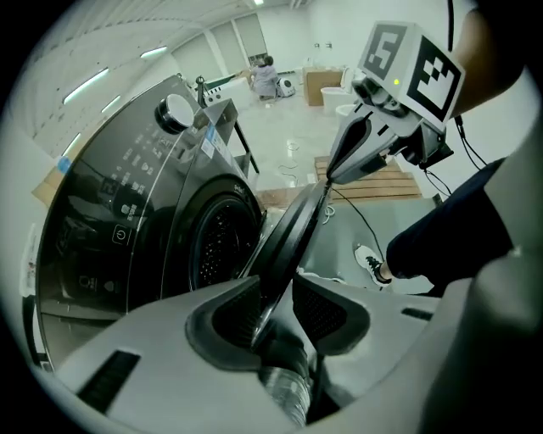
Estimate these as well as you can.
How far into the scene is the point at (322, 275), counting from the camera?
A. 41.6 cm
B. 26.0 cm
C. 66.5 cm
C
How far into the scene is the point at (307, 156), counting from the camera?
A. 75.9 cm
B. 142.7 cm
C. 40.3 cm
B
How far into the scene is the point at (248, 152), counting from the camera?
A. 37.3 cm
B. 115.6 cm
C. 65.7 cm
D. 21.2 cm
B
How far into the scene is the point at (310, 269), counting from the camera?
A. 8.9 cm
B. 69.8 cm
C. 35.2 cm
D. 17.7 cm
B
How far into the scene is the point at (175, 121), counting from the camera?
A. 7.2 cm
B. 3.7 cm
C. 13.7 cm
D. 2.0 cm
C
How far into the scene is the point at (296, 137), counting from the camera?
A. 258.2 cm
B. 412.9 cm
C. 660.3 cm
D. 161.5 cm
D
